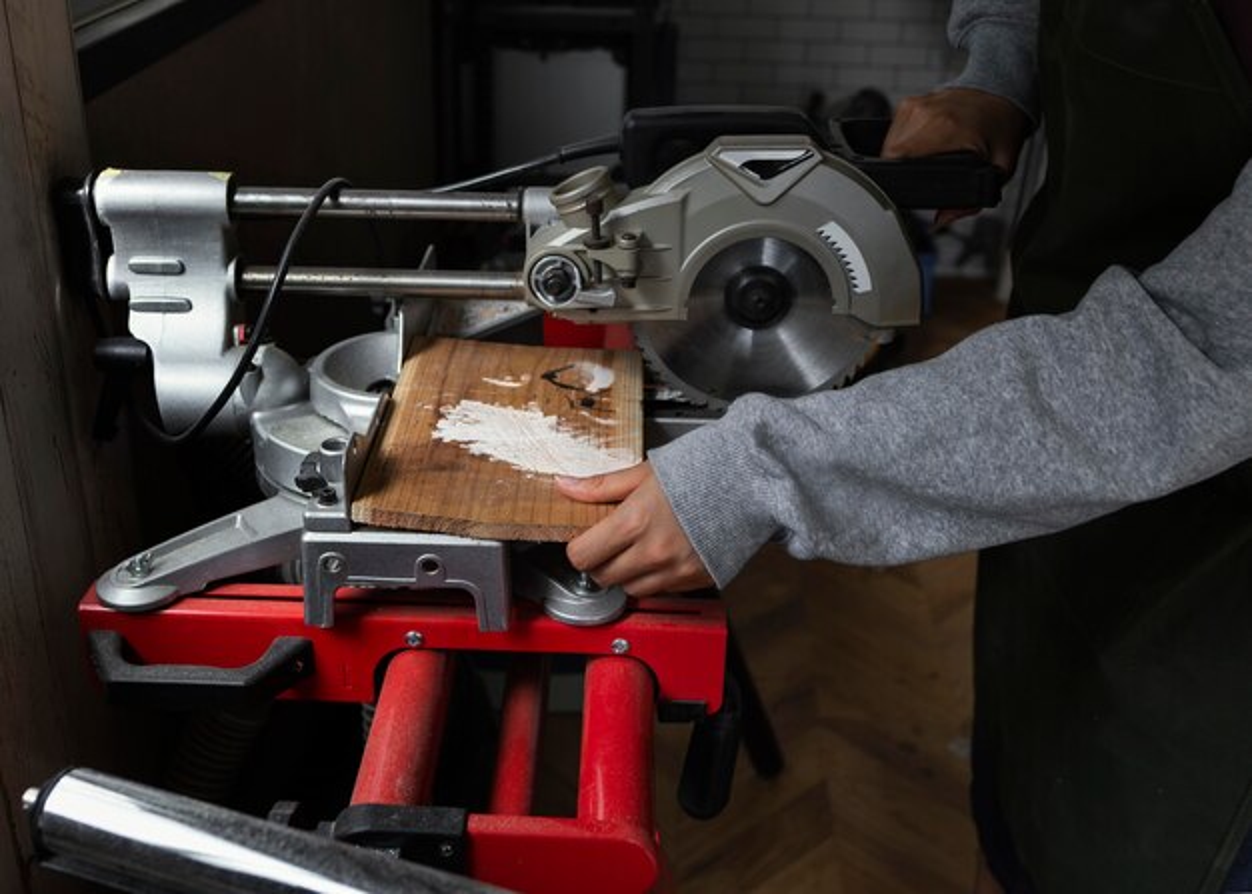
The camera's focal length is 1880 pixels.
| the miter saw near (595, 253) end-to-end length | 0.75 metres |
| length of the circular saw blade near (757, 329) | 0.20 metres |
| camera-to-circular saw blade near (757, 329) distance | 1.69 metres |
